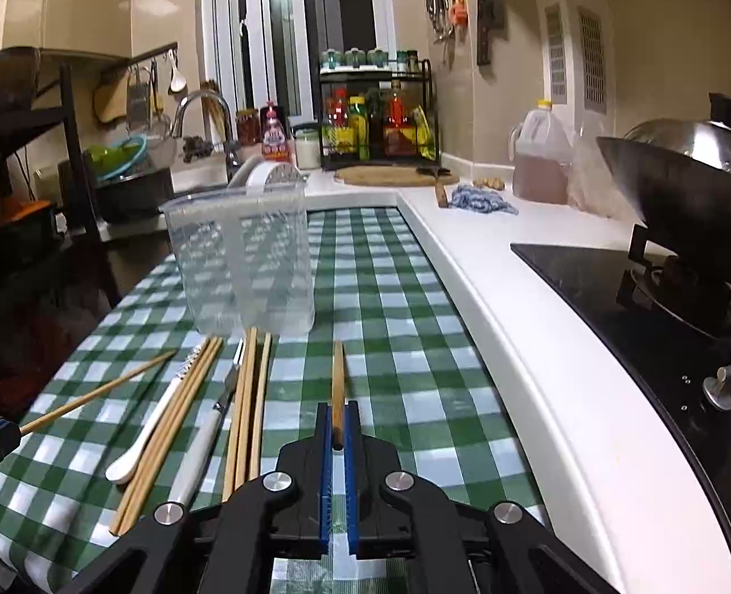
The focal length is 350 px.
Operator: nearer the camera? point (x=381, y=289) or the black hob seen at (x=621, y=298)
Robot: The black hob seen at (x=621, y=298)
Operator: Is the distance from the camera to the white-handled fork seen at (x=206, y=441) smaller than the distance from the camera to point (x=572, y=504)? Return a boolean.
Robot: False
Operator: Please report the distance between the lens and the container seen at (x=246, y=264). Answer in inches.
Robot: 13.2in
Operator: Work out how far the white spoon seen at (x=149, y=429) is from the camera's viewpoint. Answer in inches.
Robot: 9.2in
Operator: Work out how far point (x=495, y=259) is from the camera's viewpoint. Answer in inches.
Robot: 15.7in
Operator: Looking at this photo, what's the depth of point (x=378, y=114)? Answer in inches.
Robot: 44.1in
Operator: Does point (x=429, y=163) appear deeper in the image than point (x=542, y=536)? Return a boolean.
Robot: True
